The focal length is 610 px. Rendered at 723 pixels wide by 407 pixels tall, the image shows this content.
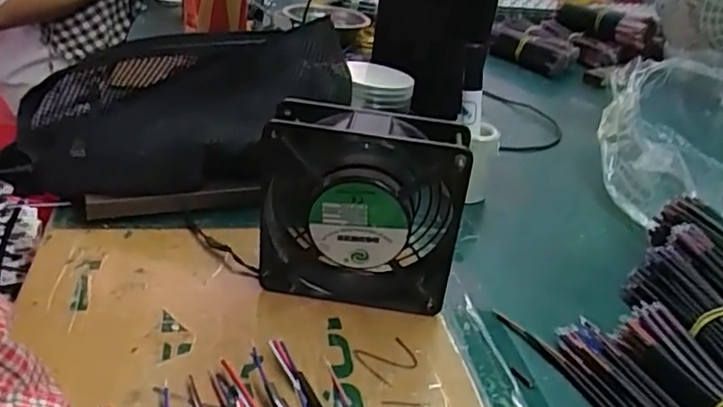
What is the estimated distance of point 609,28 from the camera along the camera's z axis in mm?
902

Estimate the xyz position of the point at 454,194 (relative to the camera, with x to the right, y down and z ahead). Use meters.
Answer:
(0.053, -0.005, 0.350)

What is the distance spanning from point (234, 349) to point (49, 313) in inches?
4.49

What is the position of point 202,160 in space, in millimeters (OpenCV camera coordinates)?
(-118, -32, 456)

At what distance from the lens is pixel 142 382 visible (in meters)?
0.33

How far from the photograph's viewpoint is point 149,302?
1.257 ft

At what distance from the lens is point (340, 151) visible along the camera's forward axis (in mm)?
356

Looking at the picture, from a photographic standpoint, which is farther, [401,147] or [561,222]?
[561,222]

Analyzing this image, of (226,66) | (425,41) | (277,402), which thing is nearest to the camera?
(277,402)

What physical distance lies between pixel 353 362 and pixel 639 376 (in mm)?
165

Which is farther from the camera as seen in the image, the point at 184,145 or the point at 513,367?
the point at 184,145

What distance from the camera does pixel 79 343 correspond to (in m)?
0.35

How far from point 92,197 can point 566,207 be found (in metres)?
0.48

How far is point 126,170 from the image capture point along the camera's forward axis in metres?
0.45

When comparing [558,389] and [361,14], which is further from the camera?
[361,14]

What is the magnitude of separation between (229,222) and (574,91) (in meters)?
0.59

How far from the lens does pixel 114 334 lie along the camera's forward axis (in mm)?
359

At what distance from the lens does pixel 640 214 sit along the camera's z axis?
0.54m

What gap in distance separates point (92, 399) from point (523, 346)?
248 mm

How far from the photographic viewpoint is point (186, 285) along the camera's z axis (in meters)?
0.40

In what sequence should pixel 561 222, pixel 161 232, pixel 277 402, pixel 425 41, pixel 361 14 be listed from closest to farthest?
pixel 277 402
pixel 161 232
pixel 561 222
pixel 425 41
pixel 361 14

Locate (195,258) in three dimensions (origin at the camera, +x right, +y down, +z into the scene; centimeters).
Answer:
(-11.6, 3.8, 42.7)

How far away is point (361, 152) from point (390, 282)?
0.324 ft
